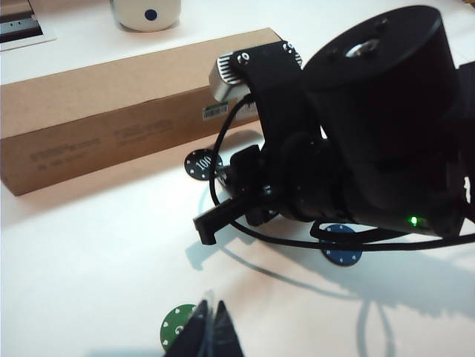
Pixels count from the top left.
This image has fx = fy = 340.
the green chip seen at x=174, y=323 along-axis offset from fingertips = 105 millimeters.
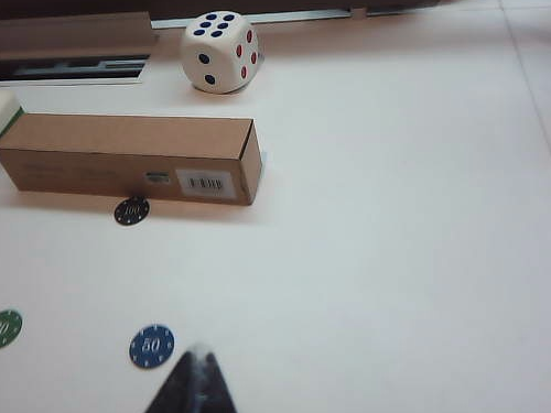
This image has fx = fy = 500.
the green chip seen at x=2, y=328 along-axis offset from fingertips = 249 millimeters.
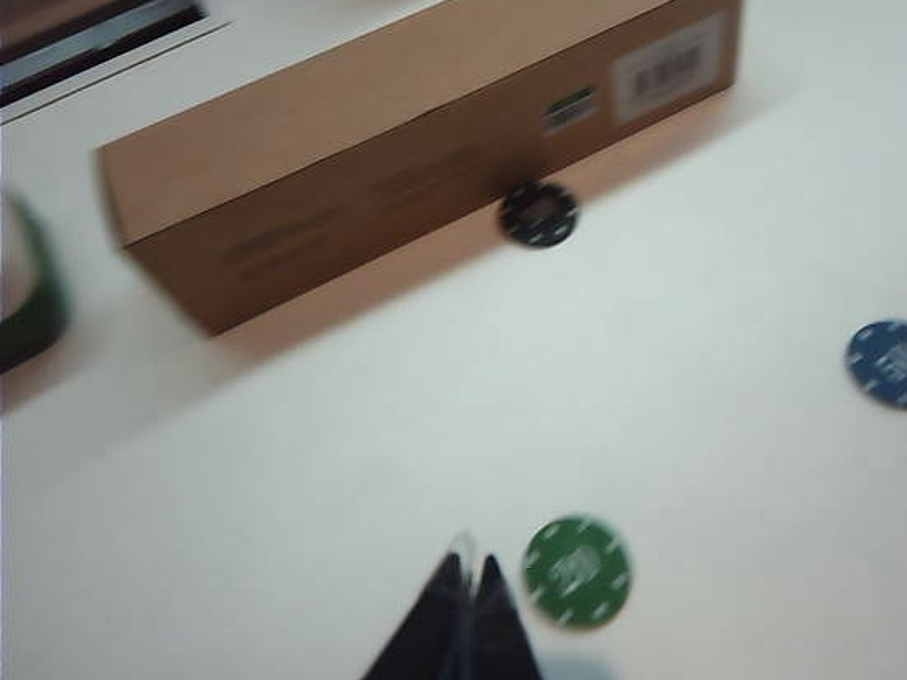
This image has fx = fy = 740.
the black chip seen at x=539, y=211 along-axis offset from fingertips = 264 millimeters.
